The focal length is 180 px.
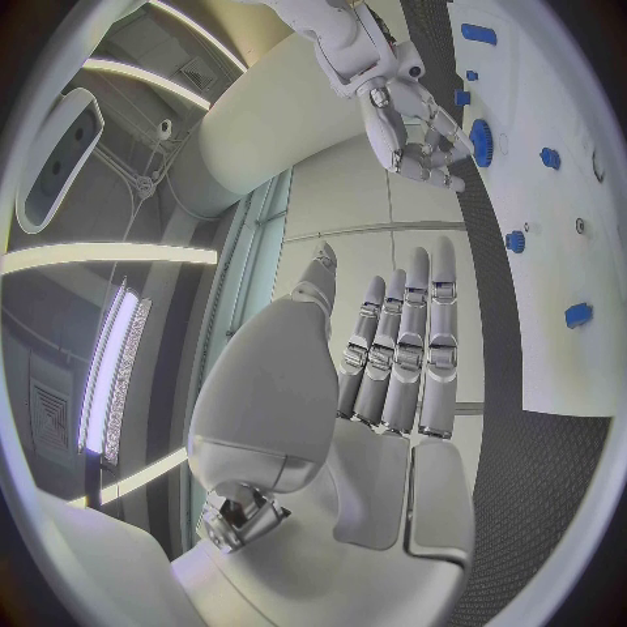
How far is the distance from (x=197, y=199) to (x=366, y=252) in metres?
1.72

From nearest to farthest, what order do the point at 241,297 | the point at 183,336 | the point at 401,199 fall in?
the point at 401,199, the point at 183,336, the point at 241,297

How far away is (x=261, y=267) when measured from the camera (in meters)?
2.03

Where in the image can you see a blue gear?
(481, 139)

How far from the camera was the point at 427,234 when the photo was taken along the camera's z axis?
909 mm

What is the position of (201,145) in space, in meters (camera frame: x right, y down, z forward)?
(-0.944, -1.130, 1.012)

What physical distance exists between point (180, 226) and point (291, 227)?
1271 millimetres

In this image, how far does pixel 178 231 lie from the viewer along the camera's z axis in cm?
147.6

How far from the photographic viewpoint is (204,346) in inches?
67.88

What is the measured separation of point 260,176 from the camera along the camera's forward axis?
4.658 feet

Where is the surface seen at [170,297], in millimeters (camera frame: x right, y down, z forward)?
(-1593, -179, 1541)

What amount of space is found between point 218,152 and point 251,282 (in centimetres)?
122.7

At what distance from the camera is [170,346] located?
5.089ft

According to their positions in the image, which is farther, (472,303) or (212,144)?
(212,144)

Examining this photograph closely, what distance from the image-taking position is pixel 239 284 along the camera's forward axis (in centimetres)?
209.1

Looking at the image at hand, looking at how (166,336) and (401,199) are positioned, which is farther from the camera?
(166,336)

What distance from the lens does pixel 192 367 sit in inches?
60.17

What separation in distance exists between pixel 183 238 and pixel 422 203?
2.23 m
